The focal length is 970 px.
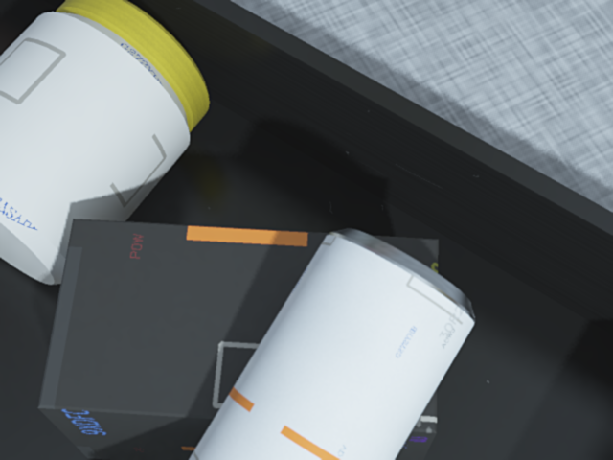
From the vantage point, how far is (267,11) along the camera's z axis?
0.48 metres

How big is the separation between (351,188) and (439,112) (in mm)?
59

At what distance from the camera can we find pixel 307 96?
39.8cm

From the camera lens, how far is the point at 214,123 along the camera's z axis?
450mm

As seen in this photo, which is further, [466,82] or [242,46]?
[466,82]

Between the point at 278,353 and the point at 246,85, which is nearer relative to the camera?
the point at 278,353

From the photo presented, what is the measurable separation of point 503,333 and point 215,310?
0.454 ft

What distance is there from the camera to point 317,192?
435mm

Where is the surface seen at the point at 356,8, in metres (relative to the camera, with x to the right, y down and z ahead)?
(0.025, -0.110, 0.481)

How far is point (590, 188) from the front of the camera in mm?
438

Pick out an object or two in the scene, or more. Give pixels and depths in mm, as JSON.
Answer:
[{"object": "jar", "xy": [87, 125], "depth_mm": 364}]

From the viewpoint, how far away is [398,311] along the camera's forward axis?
0.907ft

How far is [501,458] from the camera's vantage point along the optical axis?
38.4 centimetres

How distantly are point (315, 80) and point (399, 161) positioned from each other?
0.156 feet

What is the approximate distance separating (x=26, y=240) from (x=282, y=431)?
0.14m

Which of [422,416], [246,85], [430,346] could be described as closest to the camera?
[430,346]

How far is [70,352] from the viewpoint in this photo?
322 mm

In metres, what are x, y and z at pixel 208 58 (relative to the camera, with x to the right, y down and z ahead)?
(-0.043, -0.075, 0.424)
